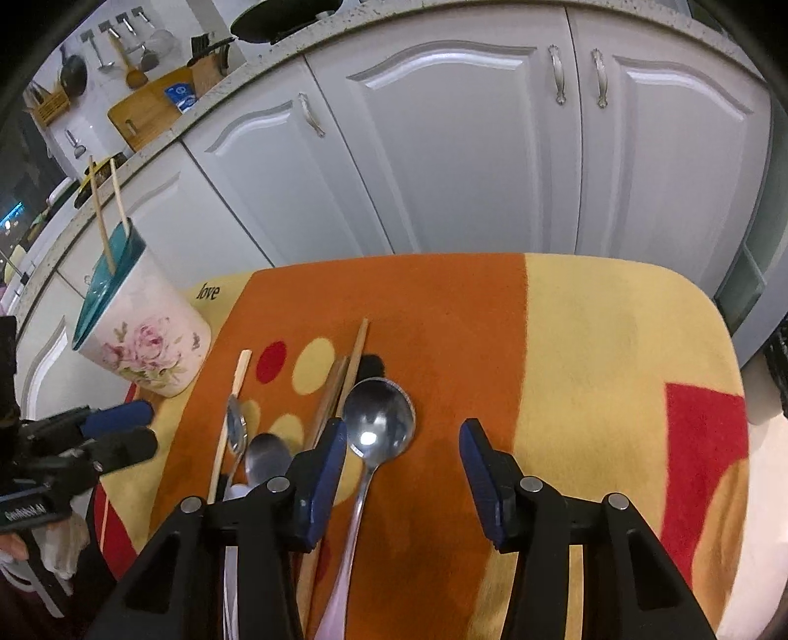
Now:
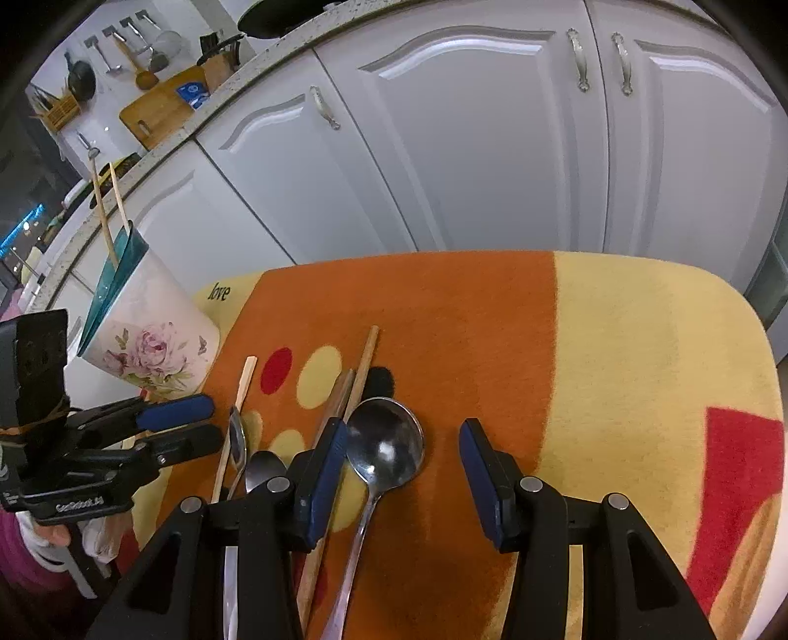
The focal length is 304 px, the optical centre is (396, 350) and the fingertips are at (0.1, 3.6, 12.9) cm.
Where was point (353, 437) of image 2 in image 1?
[349, 419]
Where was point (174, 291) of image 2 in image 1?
[170, 288]
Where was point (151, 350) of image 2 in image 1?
[148, 344]
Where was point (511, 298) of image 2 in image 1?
[487, 293]
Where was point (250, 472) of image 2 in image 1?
[250, 453]
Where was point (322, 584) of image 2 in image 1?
[324, 558]
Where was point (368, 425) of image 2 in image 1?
[363, 403]
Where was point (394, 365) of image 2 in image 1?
[384, 353]
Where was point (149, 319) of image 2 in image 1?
[147, 313]
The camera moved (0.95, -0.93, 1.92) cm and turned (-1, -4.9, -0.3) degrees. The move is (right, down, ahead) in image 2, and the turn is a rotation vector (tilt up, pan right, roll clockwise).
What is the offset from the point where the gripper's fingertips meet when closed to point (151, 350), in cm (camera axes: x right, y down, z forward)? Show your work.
In image 1: (148, 344)
Lens distortion: large, but it mostly cancels out here
With the camera's turn undone = (148, 344) rotated by (1, 4.9, 0.3) degrees = (189, 338)
Shift in x = 189 − 151 = 38 px
Pixels from centre = 189 − 396 = -207 px
Depth = (focal length × move right − pixels from centre × move ahead) / shift = (304 × 0.95 − (-207) × 1.92) / 38 = (288.8 − (-397.44)) / 38 = 686.24 / 38 = 18.1 cm
Right of the camera ≈ -19.2 cm
Down from the camera ≈ 0.0 cm
Offset = (right, down, depth) − fingertips = (-19.2, 0.0, 18.1) − (0.1, 3.6, 12.9) = (-19.3, -3.6, 5.2) cm
Would closing now pinch that exact spot? no
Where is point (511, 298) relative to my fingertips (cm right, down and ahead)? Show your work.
In image 1: (487, 293)
Lens distortion: too large to triangulate
Estimated depth ≈ 15.5 cm
Right of the camera ≈ 6.2 cm
Down from the camera ≈ -2.8 cm
Offset = (right, down, depth) − fingertips = (6.2, -2.8, 15.5) − (0.1, 3.6, 12.9) = (6.1, -6.4, 2.6) cm
Would closing now pinch that exact spot? no
